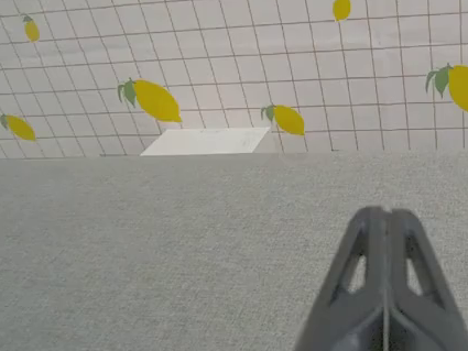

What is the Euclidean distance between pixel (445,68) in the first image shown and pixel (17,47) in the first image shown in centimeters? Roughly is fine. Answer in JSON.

{"result_cm": 80}

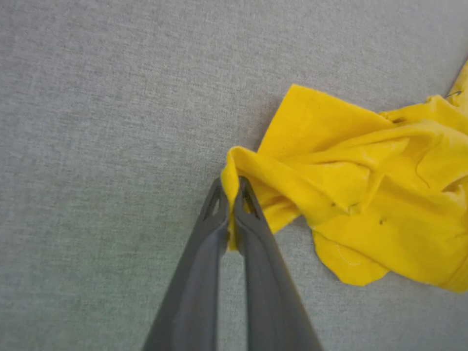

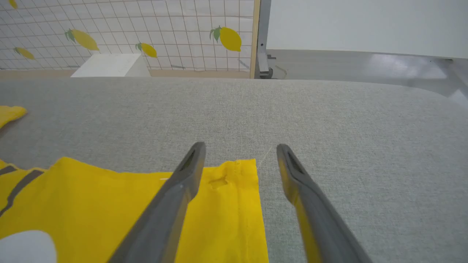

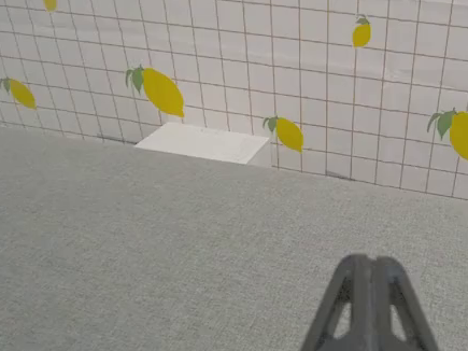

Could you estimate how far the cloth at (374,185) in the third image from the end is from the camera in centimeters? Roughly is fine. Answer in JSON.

{"result_cm": 13}

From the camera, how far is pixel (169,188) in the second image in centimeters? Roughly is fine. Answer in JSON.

{"result_cm": 12}

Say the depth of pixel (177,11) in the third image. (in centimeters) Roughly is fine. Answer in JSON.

{"result_cm": 61}

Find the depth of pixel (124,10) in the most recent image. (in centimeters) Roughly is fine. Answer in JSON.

{"result_cm": 103}

